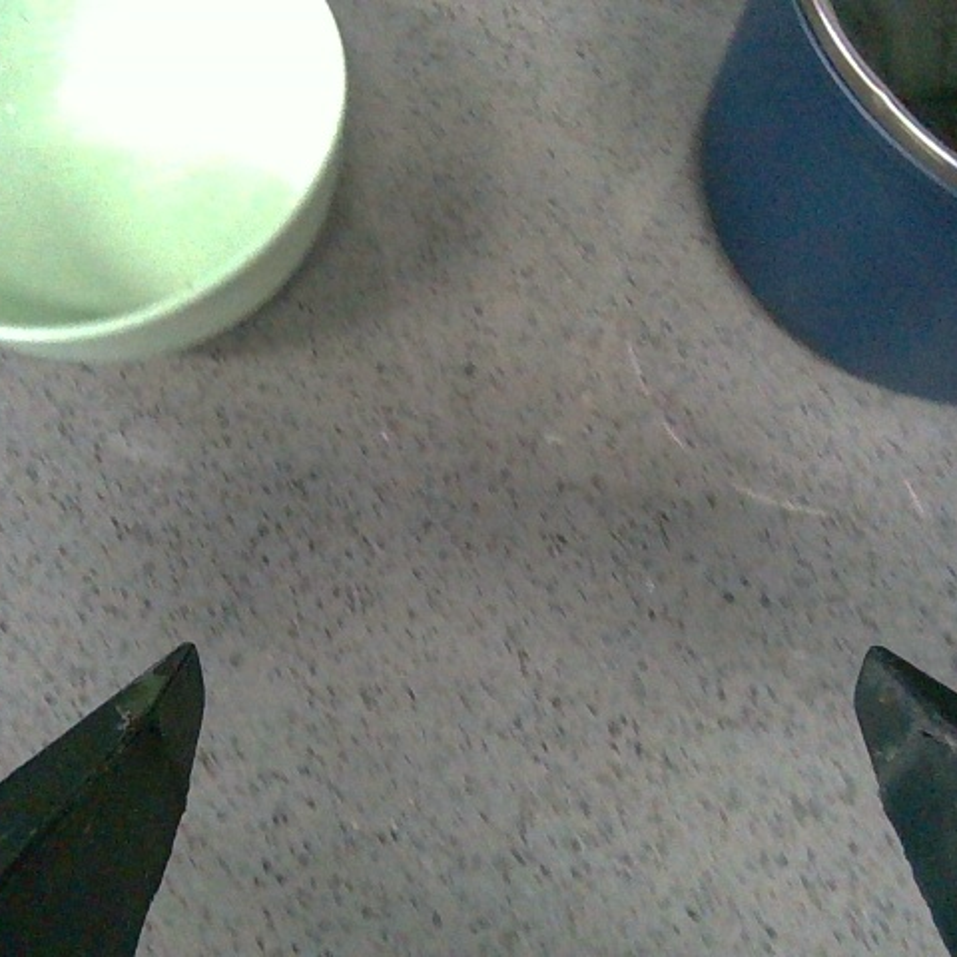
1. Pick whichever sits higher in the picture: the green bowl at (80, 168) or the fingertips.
The green bowl at (80, 168) is higher in the picture.
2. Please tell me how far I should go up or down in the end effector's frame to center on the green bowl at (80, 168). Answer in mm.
It's 32 millimetres up.
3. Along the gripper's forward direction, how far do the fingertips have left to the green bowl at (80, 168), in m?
I'd say 0.198 metres.
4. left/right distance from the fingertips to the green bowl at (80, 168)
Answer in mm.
Just about 129 millimetres left.
